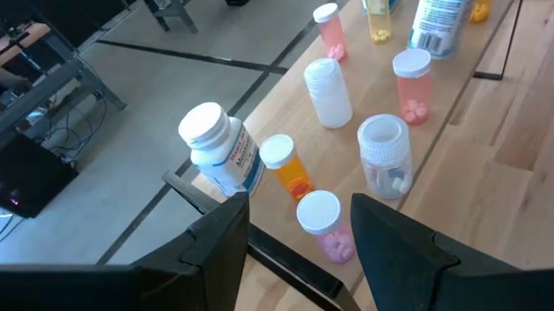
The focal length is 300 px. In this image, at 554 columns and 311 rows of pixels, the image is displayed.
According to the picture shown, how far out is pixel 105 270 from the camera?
0.03m

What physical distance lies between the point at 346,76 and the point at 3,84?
3.12 m

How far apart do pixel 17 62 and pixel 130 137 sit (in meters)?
1.15

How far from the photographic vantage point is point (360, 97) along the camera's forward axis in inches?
12.11

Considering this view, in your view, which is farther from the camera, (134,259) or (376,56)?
(134,259)

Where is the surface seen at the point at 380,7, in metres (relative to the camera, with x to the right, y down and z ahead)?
(0.113, -0.161, 0.322)

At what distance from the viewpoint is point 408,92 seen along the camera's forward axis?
0.793 feet

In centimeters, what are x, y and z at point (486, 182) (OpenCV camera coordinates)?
(25.2, 3.2, 35.6)

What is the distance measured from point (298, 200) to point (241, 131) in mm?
76

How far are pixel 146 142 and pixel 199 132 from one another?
2287 mm

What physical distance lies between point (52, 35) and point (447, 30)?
305.8 centimetres

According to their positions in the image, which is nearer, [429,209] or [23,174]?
[429,209]

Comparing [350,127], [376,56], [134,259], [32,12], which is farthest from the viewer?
[32,12]

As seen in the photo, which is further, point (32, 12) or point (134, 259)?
point (32, 12)

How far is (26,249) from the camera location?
208.1 cm

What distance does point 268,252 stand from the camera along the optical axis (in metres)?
0.20

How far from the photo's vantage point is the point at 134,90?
2.93m

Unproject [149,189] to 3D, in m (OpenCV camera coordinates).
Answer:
(-0.837, 0.224, 1.955)

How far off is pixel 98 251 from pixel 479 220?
2.04m

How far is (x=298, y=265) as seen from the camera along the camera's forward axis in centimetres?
18.7

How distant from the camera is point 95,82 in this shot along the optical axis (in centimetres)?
272.0

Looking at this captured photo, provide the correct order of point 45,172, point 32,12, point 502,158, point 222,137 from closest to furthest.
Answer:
point 222,137 < point 502,158 < point 45,172 < point 32,12

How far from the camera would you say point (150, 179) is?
2.01 metres
